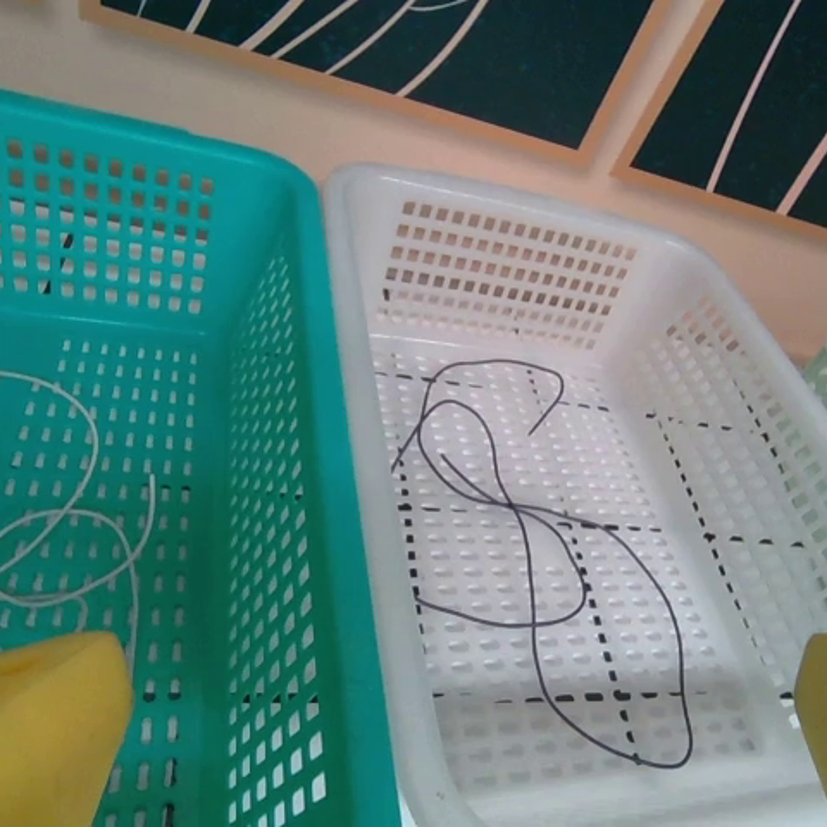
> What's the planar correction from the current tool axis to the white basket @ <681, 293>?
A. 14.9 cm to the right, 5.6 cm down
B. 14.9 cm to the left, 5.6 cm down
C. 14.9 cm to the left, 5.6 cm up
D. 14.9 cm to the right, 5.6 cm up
A
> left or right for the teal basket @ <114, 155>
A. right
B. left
B
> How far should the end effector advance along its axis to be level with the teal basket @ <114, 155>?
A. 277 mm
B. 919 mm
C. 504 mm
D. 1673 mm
A
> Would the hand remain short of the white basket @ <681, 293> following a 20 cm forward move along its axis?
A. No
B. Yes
B
